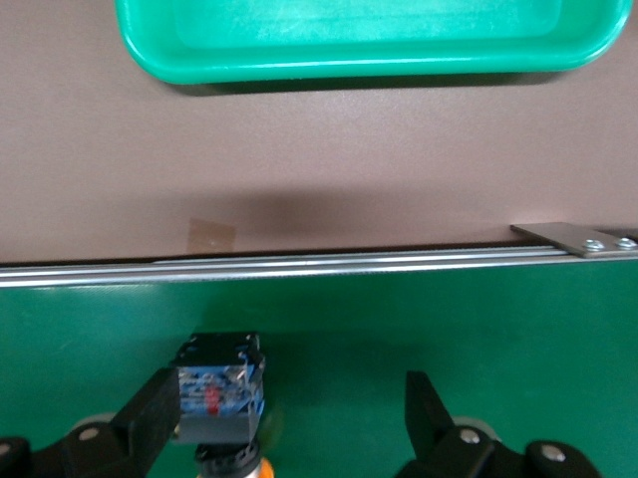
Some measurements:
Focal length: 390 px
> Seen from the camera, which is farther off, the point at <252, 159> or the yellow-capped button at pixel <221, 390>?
The point at <252, 159>.
